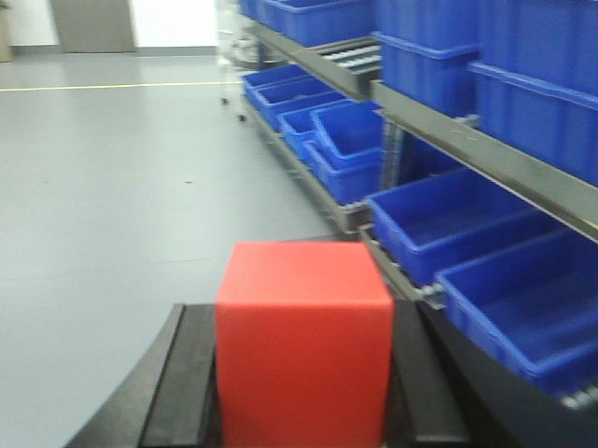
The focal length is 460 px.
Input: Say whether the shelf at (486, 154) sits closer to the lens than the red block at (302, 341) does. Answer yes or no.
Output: no
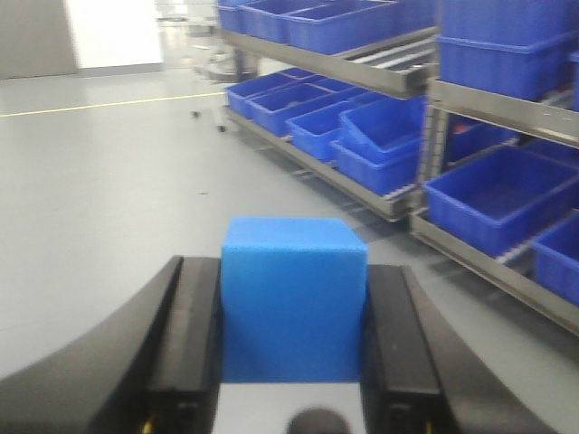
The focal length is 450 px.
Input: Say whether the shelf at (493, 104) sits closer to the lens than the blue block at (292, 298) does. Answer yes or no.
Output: no
